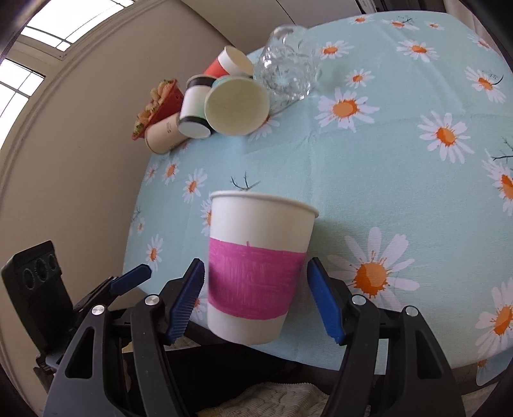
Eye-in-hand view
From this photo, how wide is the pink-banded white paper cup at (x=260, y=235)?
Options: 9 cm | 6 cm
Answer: 6 cm
